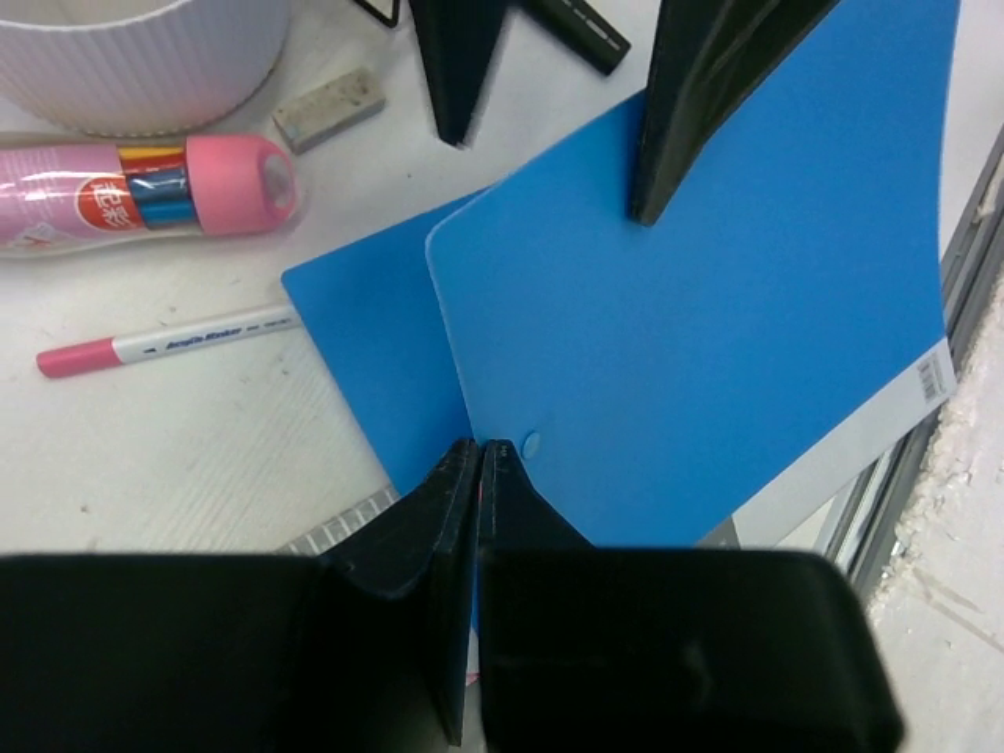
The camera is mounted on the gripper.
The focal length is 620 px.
> With the gripper at the image centre, which of its sides is less likely to bump the white ribbed cup, left or right?
A. left B. right
B
> Would the white ribbed cup get closer to the centre if the camera's view shifted left?
A. no B. yes
B
